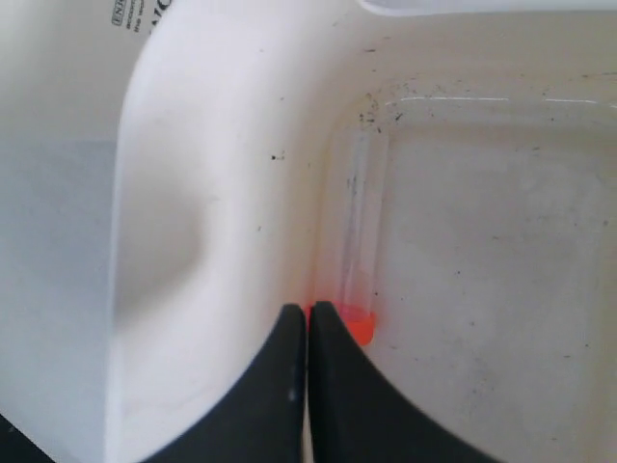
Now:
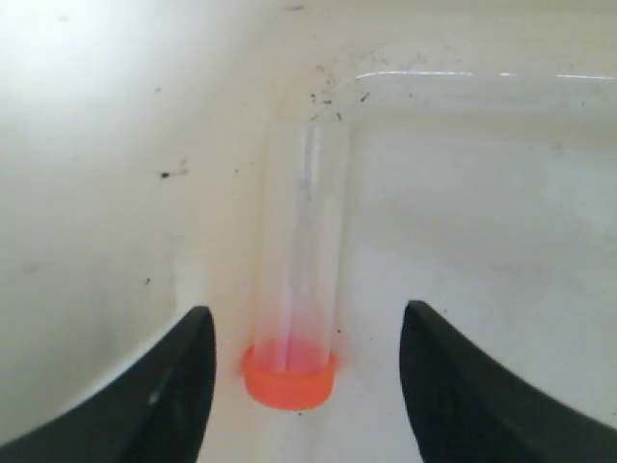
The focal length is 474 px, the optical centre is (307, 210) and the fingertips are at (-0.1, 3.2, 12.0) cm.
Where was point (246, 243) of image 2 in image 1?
[311, 221]
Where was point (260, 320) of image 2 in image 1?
[319, 283]
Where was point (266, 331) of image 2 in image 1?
[325, 290]
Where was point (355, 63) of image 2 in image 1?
[393, 92]
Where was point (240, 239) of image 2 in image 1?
[308, 217]
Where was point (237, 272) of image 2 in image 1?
[305, 242]
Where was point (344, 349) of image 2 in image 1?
[380, 308]
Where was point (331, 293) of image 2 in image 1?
[371, 264]
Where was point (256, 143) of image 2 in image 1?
[321, 147]
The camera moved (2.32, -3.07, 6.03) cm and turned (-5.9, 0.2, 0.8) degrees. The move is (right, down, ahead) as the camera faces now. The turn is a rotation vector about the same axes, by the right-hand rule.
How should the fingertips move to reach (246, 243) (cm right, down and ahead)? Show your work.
In image 1: (311, 221)
Lens distortion: small
Without the rotation = (311, 221) rotated by (5.9, -0.2, -0.8) degrees = (309, 172)
Parallax in y = 172 - 243 = -71 px
Pixels from centre = 172 - 210 = -38 px
Depth = (focal length × move down - pixels from centre × move ahead) / parallax = (474 × (-3.07) - (-38) × 6.03) / (-71) = (-1455.18 - (-229.14)) / (-71) = -1226.04 / (-71) = 17.3 cm
Right of the camera = (x - centre x) × depth / focal length = (246 - 307) × 17.3 / 474 = -2.2 cm
Down from the camera = (y - centre y) × depth / focal length = (243 - 210) × 17.3 / 474 = 1.2 cm
From the fingertips = (right, down, depth) - fingertips = (-2.2, 1.2, 17.3) - (-0.1, 3.2, 12.0) = (-2.1, -2.0, 5.3) cm
Would closing now pinch that exact spot? no
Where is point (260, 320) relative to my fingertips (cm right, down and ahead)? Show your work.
In image 1: (319, 283)
Lens distortion: small
Without the rotation = (319, 283) rotated by (5.9, -0.2, -0.8) degrees = (318, 233)
Parallax in y = 233 - 320 = -87 px
Pixels from centre = 233 - 210 = 23 px
Depth = (focal length × move down - pixels from centre × move ahead) / parallax = (474 × (-3.07) - 23 × 6.03) / (-87) = (-1455.18 - 138.69) / (-87) = -1593.87 / (-87) = 18.3 cm
Right of the camera = (x - centre x) × depth / focal length = (260 - 307) × 18.3 / 474 = -1.8 cm
Down from the camera = (y - centre y) × depth / focal length = (320 - 210) × 18.3 / 474 = 4.2 cm
From the fingertips = (right, down, depth) - fingertips = (-1.8, 4.2, 18.3) - (-0.1, 3.2, 12.0) = (-1.7, 1.0, 6.3) cm
Would closing now pinch that exact spot? no
